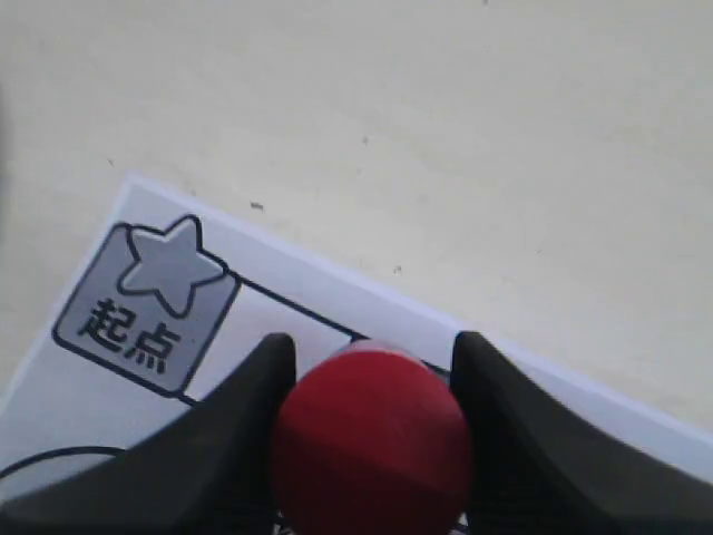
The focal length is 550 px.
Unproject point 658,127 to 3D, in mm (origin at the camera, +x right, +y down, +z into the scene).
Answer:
(122, -47, 222)

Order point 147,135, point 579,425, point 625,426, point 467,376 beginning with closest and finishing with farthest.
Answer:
point 579,425 → point 467,376 → point 625,426 → point 147,135

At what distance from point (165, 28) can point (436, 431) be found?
8.38 inches

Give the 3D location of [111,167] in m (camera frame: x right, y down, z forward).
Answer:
(-0.095, -0.031, 0.217)

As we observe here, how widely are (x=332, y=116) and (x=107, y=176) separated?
91mm

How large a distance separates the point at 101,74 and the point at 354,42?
0.345 ft

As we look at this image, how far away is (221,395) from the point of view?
88 millimetres

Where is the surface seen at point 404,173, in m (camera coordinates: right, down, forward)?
(0.020, -0.029, 0.217)

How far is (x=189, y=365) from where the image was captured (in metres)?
0.197

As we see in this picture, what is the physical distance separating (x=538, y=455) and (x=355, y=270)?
140 mm

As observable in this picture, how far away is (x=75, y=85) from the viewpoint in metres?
0.227

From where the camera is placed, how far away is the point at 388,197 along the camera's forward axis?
0.214 meters

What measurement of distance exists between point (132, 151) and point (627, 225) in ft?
0.639

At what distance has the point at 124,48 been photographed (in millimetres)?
231

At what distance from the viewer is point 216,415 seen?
0.265 ft

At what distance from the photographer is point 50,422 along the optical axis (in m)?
0.192

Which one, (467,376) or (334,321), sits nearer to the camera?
(467,376)

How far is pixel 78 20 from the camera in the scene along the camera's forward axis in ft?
0.771

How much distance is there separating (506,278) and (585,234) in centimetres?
3.5

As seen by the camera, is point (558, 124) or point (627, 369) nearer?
point (627, 369)

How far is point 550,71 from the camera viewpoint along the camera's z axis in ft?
0.751

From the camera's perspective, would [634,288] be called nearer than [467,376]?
No

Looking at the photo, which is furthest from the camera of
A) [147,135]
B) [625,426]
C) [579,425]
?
[147,135]
